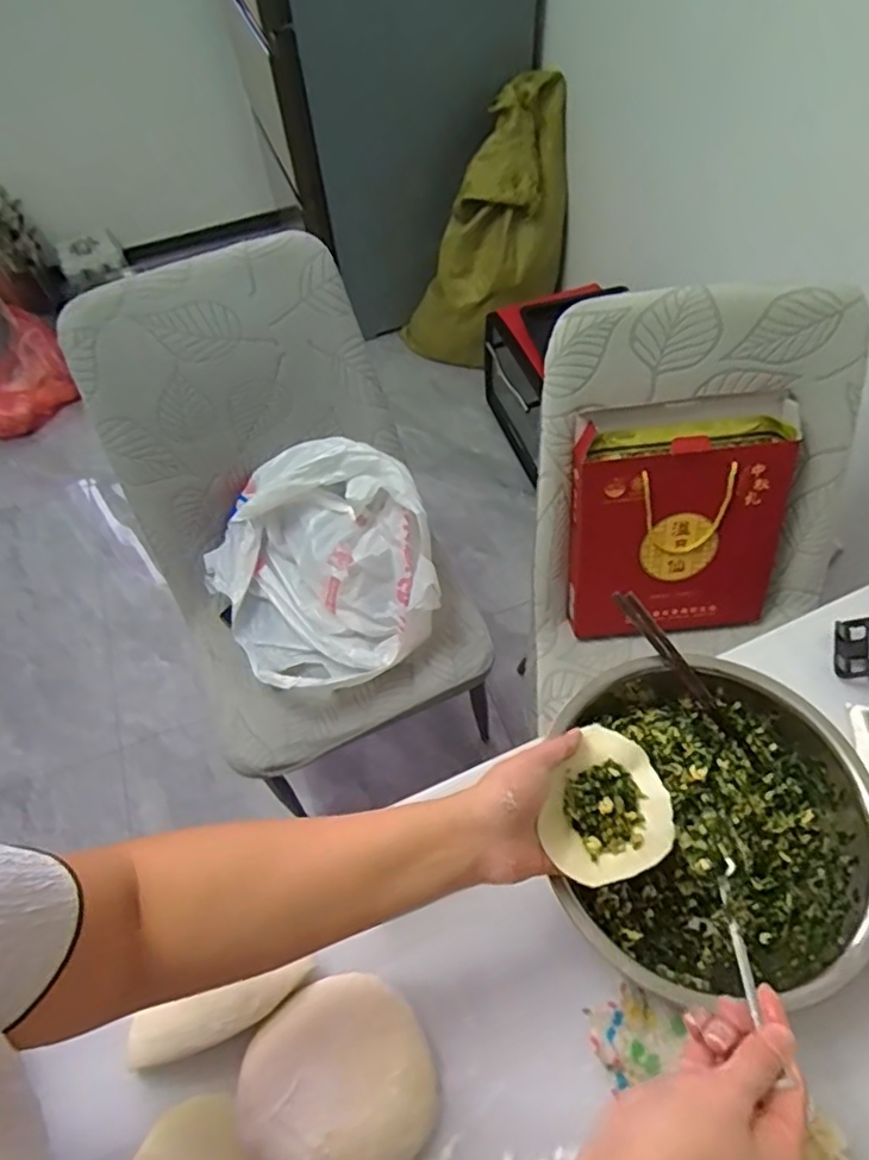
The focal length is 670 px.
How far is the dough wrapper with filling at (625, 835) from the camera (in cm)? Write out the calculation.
Edge pixels: (595, 724), (595, 888)
True size ~ 12.1 cm
Size in the image = 888 - 724 = 164 px
Distance from the camera = focal length * true size / size in the image = 670 * 12.1 / 164 = 49.4 cm
